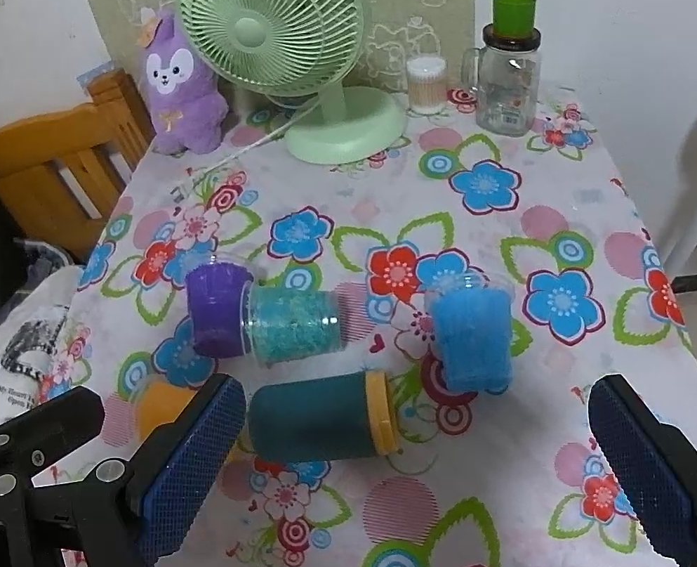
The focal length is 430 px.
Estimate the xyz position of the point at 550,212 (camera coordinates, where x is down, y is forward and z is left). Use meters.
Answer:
(-0.077, 0.433, -0.220)

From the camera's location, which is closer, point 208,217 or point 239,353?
point 239,353

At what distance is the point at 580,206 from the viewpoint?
42.8 cm

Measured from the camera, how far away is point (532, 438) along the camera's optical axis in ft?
1.005

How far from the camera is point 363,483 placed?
1.036ft

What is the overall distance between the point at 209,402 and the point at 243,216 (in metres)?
0.441

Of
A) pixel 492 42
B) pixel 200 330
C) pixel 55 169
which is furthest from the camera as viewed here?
pixel 55 169

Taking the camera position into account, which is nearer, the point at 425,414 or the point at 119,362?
the point at 425,414

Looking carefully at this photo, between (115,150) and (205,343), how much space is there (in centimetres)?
59.2

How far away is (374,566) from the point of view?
276 mm

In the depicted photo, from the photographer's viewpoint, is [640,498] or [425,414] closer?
[640,498]

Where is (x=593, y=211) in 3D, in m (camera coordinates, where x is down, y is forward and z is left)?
(-0.079, 0.422, -0.272)

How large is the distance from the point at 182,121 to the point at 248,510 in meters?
0.516

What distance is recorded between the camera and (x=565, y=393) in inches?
12.62

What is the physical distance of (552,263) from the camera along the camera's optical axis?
395 millimetres

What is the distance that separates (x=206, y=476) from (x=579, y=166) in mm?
526

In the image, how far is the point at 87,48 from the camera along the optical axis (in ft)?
1.858

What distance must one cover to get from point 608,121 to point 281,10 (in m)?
0.595

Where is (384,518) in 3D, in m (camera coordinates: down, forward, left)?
(0.181, 0.296, -0.022)

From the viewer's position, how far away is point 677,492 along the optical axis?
0.184ft

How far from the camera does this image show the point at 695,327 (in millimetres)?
983

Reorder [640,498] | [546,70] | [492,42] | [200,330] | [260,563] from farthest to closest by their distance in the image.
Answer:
1. [546,70]
2. [492,42]
3. [200,330]
4. [260,563]
5. [640,498]

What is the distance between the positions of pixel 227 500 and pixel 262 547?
2.01 inches
